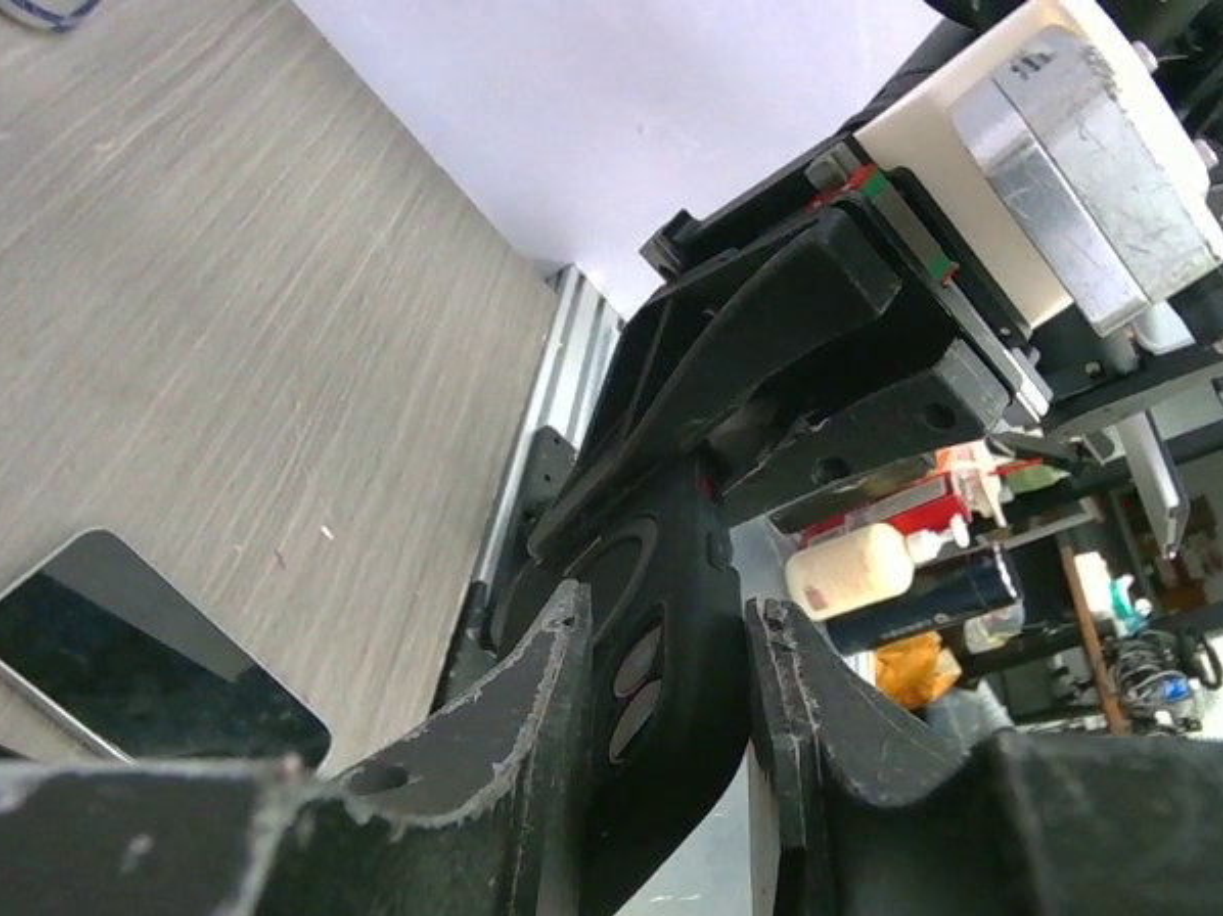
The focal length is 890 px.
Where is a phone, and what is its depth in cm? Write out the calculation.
Pixel: (93, 634)
Edge pixels: (95, 747), (210, 619)
Apparent size = √((210 - 95)² + (747 - 619)²) = 172 px
Physical size ≈ 6.9 cm
Distance = focal length · physical size / apparent size = 890 · 6.9 / 172 = 35.7 cm
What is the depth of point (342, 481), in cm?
50.1
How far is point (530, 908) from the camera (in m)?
0.071
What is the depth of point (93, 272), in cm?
41.8
